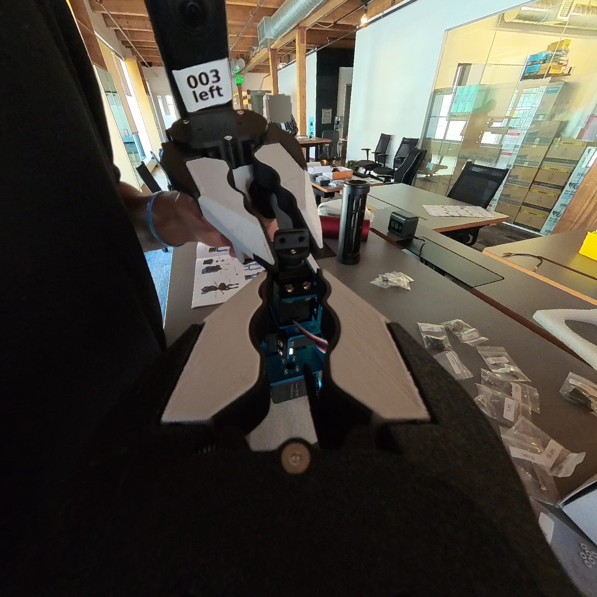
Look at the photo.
Check whether the distance from the camera to the surface at (580,582) exceeds 0.4 m. Answer yes or no.
no
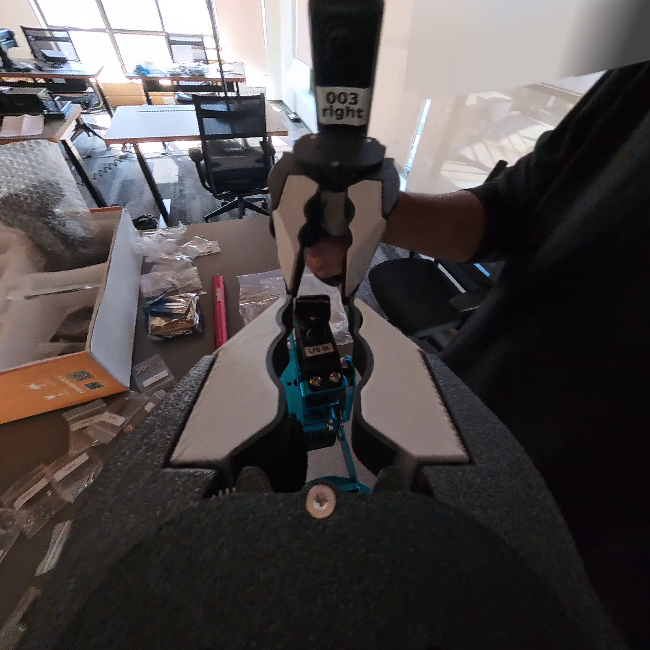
Check whether the distance from the camera to the surface at (308,328) exceeds 0.069 m. Answer yes or no.
yes
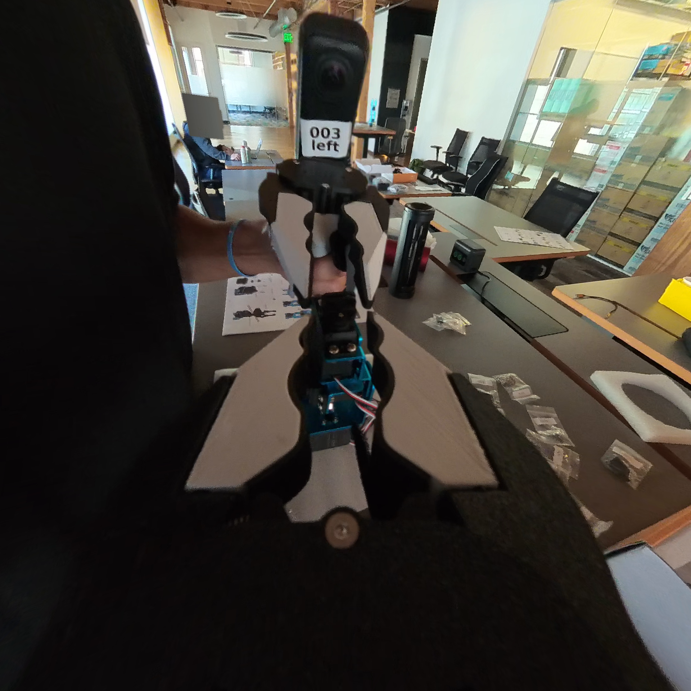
Check whether the distance from the camera to the surface at (572,296) exceeds 2 m. Answer yes or no.
no
